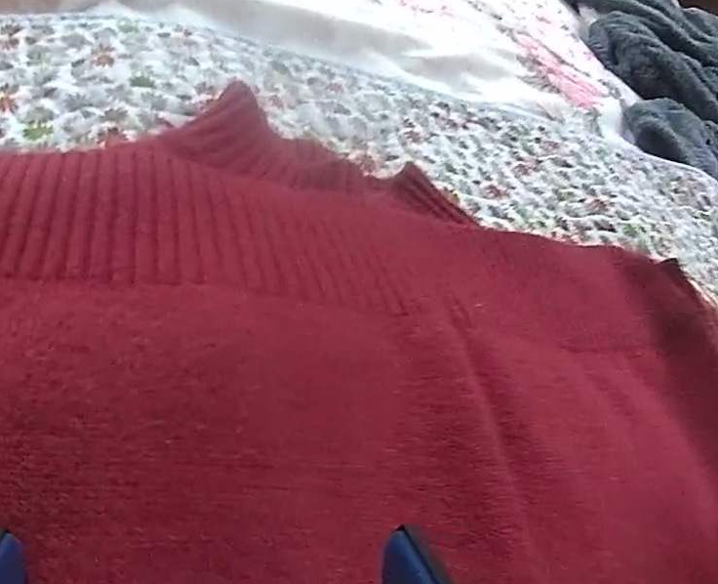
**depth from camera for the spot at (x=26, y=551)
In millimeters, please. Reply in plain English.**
107 millimeters.

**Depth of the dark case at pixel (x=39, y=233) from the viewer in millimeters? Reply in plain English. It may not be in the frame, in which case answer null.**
null

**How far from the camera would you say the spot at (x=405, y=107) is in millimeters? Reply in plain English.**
The spot at (x=405, y=107) sits about 403 millimeters away.

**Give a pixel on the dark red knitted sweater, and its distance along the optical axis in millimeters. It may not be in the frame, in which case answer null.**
(x=154, y=395), 147 millimeters

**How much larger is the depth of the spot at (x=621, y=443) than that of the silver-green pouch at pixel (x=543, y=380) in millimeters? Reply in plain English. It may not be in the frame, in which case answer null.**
null

